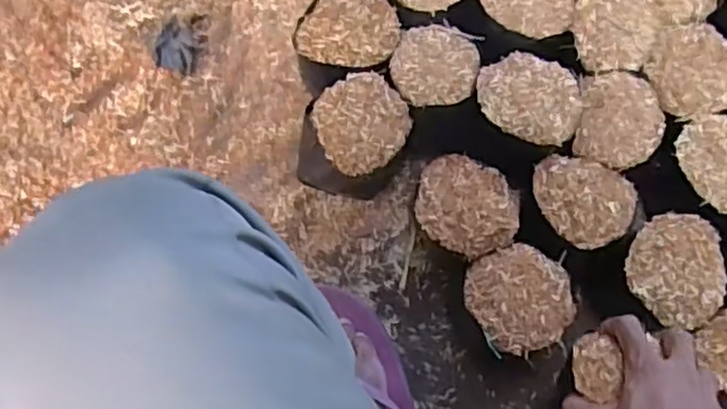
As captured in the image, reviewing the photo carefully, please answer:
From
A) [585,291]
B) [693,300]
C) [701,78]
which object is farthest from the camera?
[585,291]

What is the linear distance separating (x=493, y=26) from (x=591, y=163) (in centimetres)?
15.4

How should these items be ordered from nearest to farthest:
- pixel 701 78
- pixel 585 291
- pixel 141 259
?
pixel 141 259
pixel 701 78
pixel 585 291

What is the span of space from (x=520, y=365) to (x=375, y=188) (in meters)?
0.23

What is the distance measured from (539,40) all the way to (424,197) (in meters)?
0.18

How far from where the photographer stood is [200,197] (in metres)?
0.27

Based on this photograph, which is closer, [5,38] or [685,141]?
[685,141]

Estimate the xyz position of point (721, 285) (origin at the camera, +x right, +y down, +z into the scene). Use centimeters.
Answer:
(30.7, 6.9, 58.7)

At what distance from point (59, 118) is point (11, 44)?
0.285 ft

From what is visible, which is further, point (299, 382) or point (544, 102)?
point (544, 102)

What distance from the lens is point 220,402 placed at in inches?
8.99

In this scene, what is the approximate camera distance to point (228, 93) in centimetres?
73.9

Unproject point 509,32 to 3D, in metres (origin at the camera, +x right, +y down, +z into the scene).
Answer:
(0.134, -0.158, 0.632)

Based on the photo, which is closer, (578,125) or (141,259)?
(141,259)

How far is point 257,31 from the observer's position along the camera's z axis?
74.6cm

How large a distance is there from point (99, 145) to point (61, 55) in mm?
104

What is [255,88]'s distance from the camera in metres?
0.74

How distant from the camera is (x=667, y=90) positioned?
64.8 centimetres

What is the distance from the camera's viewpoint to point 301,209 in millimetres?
714

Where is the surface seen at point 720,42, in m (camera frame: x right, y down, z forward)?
(0.332, -0.151, 0.639)

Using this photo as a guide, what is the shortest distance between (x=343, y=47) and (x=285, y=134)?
13.7 cm

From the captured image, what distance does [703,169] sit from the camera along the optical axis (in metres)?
0.62

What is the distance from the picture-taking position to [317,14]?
64.3 centimetres
